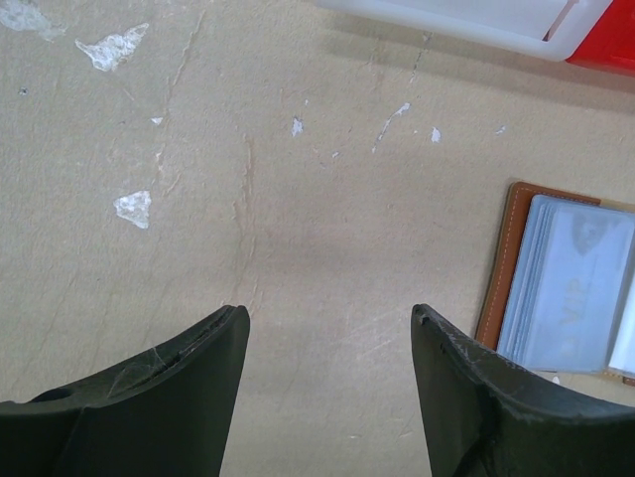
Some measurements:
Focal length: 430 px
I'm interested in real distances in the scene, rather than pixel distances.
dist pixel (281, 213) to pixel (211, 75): 7.1 cm
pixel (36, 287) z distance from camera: 20.5 cm
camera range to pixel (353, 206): 21.6 cm
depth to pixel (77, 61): 19.4 cm
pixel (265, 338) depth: 22.1 cm
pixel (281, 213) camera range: 21.3 cm
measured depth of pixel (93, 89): 19.6 cm
